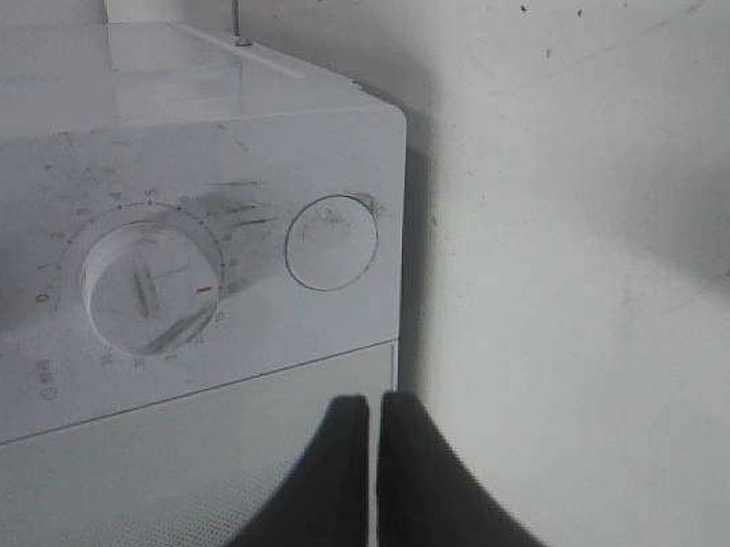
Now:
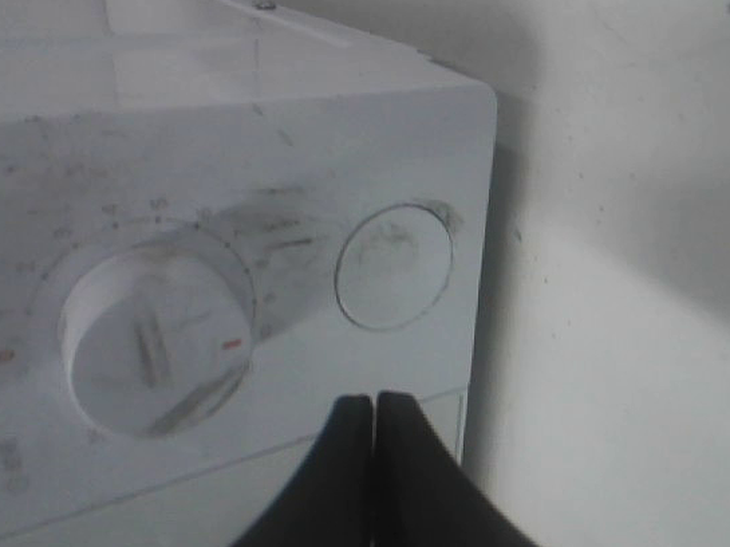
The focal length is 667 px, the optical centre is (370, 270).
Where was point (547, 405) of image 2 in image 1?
[459, 354]
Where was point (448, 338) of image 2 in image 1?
[377, 299]
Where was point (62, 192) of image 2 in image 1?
[84, 182]
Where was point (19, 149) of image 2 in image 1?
[55, 153]
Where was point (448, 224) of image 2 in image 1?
[372, 210]
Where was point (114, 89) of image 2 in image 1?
[120, 110]
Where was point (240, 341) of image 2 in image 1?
[210, 288]
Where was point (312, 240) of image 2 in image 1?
[266, 221]
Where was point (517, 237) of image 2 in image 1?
[434, 223]
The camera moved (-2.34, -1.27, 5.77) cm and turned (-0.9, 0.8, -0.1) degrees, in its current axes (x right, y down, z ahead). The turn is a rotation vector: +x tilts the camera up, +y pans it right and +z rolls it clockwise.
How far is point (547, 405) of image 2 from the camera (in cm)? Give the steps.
In image 1: (459, 354)
Lens distortion: small
Corrected for the turn = (459, 354) rotated by (0.9, -0.8, 0.1) degrees = (449, 343)
Disparity in x = 449 - 547 = -98 px
Pixels from centre = 449 - 370 = 79 px
Depth = (focal length * move right - pixels from centre * move ahead) / disparity = (667 * (-2.34) - 79 * 5.77) / (-98) = (-1560.78 - 455.83) / (-98) = -2016.61 / (-98) = 20.6 cm
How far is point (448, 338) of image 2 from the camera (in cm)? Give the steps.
In image 1: (377, 299)
Lens distortion: small
Corrected for the turn = (377, 299) rotated by (0.9, -0.8, 0.1) degrees = (368, 289)
Disparity in x = 368 - 448 = -80 px
Pixels from centre = 368 - 370 = -2 px
Depth = (focal length * move right - pixels from centre * move ahead) / disparity = (667 * (-2.34) - (-2) * 5.77) / (-80) = (-1560.78 - (-11.54)) / (-80) = -1549.24 / (-80) = 19.4 cm
